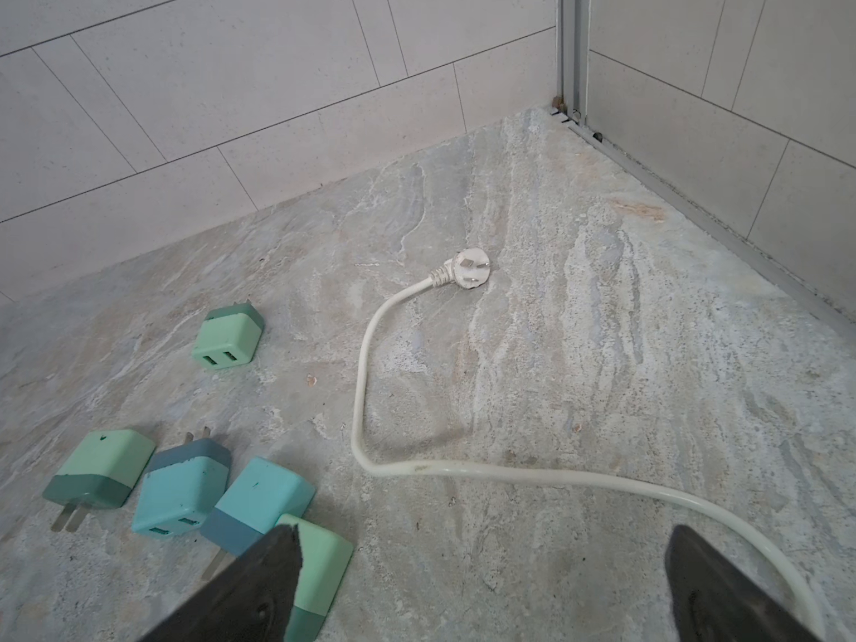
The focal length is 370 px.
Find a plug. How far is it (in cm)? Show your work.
Location: (96, 478)
Endpoints: (67, 458), (123, 503)
Apparent size = √((123 − 67)² + (503 − 458)²) = 72 px
Real size ≈ 5.0 cm
Depth = focal length × real size / apparent size = 370 × 5.0 / 72 = 25.7 cm
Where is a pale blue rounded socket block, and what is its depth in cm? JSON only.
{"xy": [181, 492], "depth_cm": 22.6}
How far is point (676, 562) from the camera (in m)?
0.088
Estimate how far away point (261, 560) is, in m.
0.080
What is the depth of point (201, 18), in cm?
38.7
